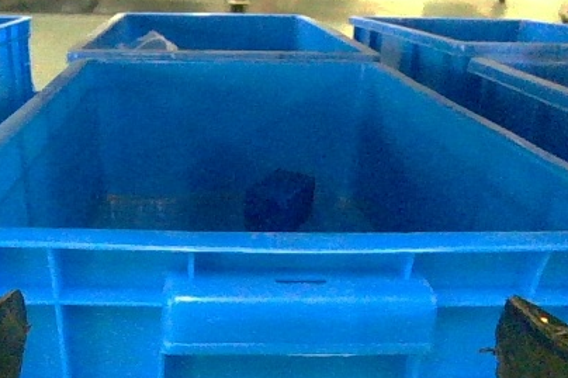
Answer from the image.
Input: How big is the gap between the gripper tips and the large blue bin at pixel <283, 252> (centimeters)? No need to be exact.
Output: 11 centimeters away.
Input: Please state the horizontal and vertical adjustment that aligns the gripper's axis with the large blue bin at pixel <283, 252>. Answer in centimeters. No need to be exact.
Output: It's 2 centimeters right and 6 centimeters down in the gripper's frame.
